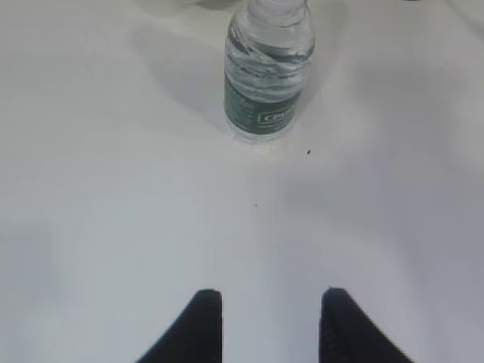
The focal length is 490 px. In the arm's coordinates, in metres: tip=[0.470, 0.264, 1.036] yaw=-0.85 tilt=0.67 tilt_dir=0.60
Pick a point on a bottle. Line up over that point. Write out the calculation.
Bottle: at (268, 68)
Spot straight below the gripper: (232, 339)
Error right in the image ≈ 0.014 m
Error up in the image ≈ 0.165 m
Image right, in the arm's axes = (cos(yaw), sin(yaw)) = (cos(-0.85), sin(-0.85)) = (0.660, -0.751)
Image up, in the arm's axes = (-sin(yaw), cos(yaw)) = (0.751, 0.660)
Move = error right · image right + error up · image up = 0.014 · (0.660, -0.751) + 0.165 · (0.751, 0.660) = (0.133, 0.098) m
New position = tip + move = (0.470, 0.264) + (0.133, 0.098) = (0.603, 0.362) m
Length of the move = √(0.133² + 0.098²) = 0.165 m
Already lined up (within 0.02 m)? 0.165 ≥ 0.02, so no
